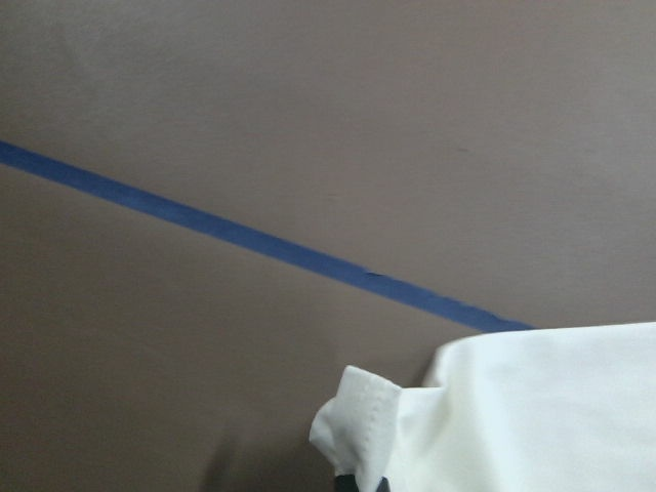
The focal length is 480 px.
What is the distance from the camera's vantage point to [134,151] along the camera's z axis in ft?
0.74

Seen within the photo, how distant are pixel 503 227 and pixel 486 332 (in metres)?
0.05

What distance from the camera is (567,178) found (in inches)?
9.50

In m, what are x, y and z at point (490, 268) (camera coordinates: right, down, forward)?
(0.076, 0.009, 0.224)

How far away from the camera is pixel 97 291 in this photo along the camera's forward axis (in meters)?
0.20

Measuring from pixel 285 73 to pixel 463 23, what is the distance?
0.10 meters

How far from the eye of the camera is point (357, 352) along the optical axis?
0.21 m

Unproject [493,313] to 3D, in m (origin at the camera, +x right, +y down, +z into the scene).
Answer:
(0.075, 0.029, 0.218)

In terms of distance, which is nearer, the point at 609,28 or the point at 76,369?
the point at 76,369

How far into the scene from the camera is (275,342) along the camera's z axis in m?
0.20

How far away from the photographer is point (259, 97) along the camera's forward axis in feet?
0.79

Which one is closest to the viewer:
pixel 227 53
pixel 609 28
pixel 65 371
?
pixel 65 371

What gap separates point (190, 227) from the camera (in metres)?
0.22

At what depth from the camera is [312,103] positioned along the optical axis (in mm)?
242

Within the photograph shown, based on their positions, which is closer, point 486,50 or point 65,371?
point 65,371

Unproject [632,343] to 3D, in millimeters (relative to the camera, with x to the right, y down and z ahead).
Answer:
(139, 44, 218)

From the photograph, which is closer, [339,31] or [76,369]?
[76,369]

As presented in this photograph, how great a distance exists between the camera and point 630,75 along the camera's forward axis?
0.867ft

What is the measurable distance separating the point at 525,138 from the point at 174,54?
0.607 feet

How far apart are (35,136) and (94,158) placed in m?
0.03

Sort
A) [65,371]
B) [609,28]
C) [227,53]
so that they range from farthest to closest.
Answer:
[609,28] > [227,53] > [65,371]

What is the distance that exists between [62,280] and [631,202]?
274 millimetres

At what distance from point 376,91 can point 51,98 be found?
0.525 feet
